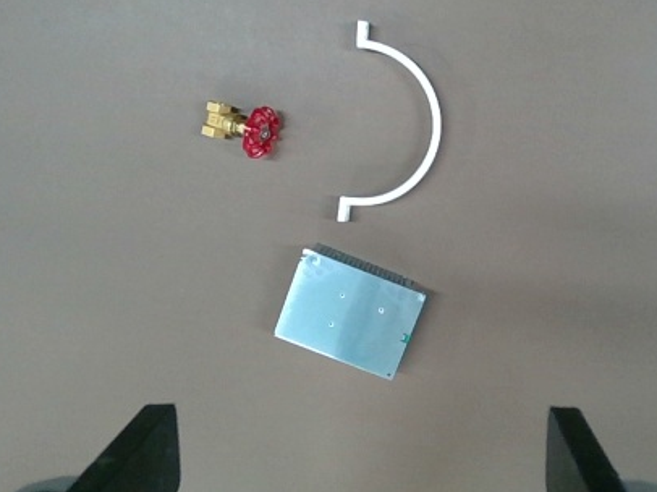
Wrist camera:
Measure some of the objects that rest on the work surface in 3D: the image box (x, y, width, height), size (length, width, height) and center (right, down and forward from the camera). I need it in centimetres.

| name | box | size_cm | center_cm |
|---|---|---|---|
| brass valve | [201, 100, 81, 59] | [7.6, 4.5, 4.1] | [-8.5, -11.7, 63.0] |

